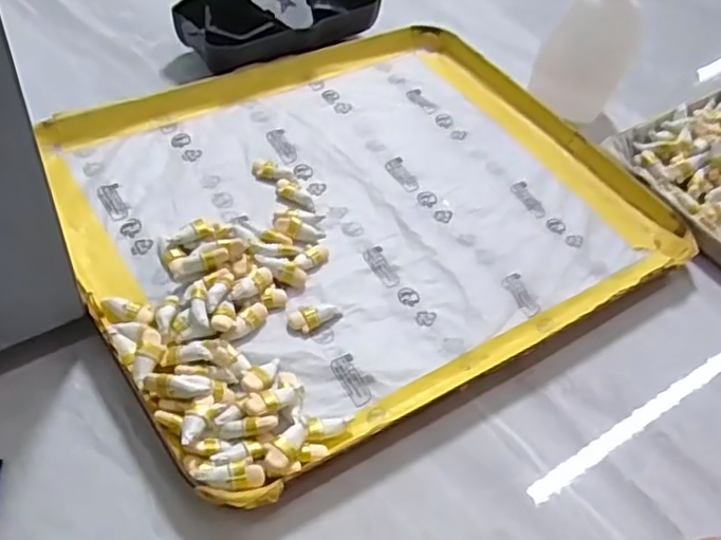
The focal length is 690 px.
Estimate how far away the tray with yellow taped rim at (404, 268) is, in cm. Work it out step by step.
Endpoints: (171, 459), (644, 186)
True span ≈ 24.4 cm
Span in pixels = √((644 - 171)² + (459 - 186)²) = 546 px
Distance = focal length × true span / span in pixels = 690 × 24.4 / 546 = 30.8 cm
